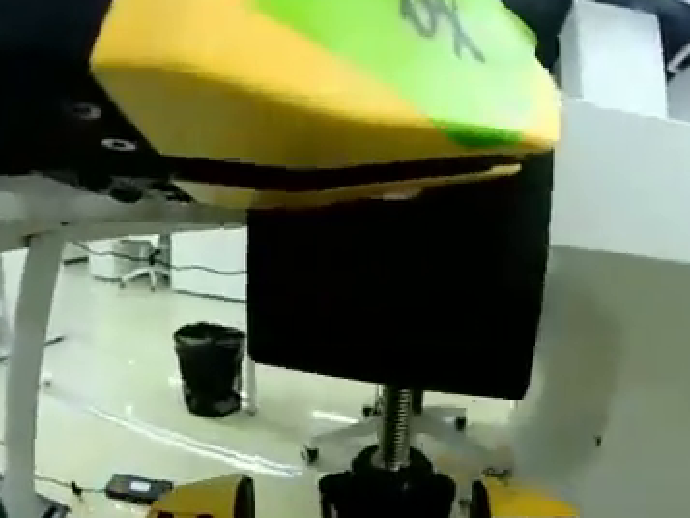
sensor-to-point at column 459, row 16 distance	0.03 meters
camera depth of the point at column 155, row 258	3.33 meters
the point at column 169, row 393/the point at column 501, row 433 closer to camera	the point at column 501, row 433
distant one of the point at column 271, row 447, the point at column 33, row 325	the point at column 271, row 447
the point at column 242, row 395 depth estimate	1.46 meters
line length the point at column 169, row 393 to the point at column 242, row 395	0.32 meters
